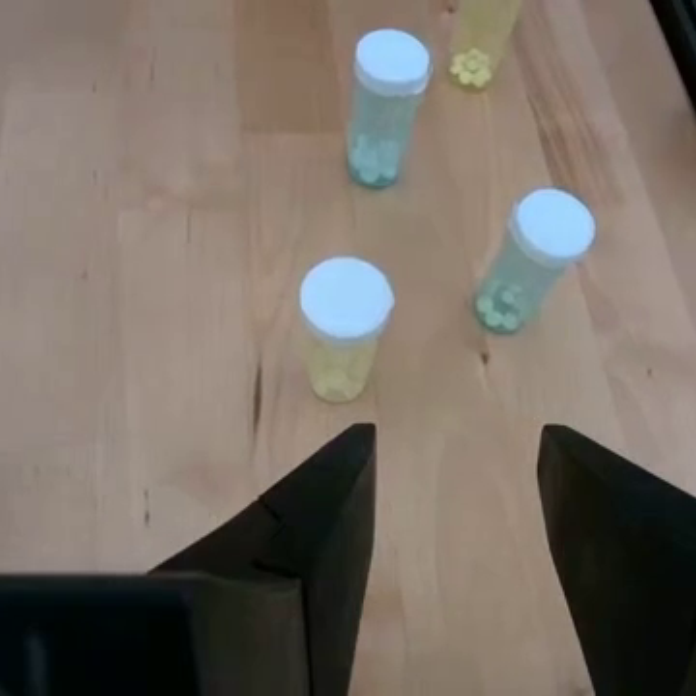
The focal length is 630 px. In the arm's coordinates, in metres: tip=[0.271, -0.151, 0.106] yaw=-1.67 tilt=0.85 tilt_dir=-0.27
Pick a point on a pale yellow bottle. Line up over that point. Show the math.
Pale yellow bottle: at (347, 331)
Going straight down, the gripper lands at: (365, 570)
Gap right in the image ≈ -0.016 m
Gap up in the image ≈ 0.056 m
Image right, in the arm's axes = (cos(yaw), sin(yaw)) = (cos(-1.67), sin(-1.67)) = (-0.099, -0.995)
Image up, in the arm's axes = (-sin(yaw), cos(yaw)) = (0.995, -0.099)
Move = gap right * image right + gap up * image up = -0.016 * (-0.099, -0.995) + 0.056 * (0.995, -0.099) = (0.057, 0.010) m
Target = tip + move = (0.271, -0.151) + (0.057, 0.010) = (0.328, -0.141) m
Length of the move = sqrt(0.057^2 + 0.010^2) = 0.058 m
Lined up before moving (within 0.02 m)? 0.058 >= 0.02, so no
